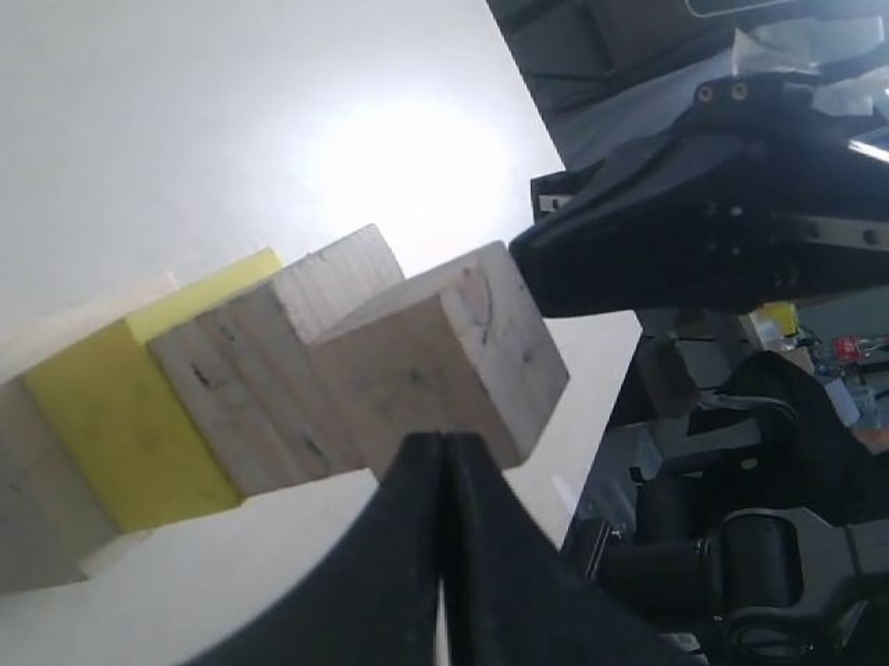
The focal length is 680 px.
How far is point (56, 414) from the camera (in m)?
0.212
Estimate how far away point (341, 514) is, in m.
0.400
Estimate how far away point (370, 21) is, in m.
0.592
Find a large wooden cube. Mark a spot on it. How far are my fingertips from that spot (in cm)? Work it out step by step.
Where the fingertips would meet: at (451, 483), depth: about 12.0 cm
Large wooden cube: at (452, 353), depth: about 13.8 cm
Forward = object depth - fingertip depth = 13.8 - 12.0 = 1.8 cm
Right of the fingertips: about 0.0 cm
Down from the fingertips: about -2.2 cm
Straight-line distance = sqrt(forward^2 + right^2 + down^2) = sqrt(1.8^2 + 0.0^2 + (-2.2)^2) = 2.8 cm
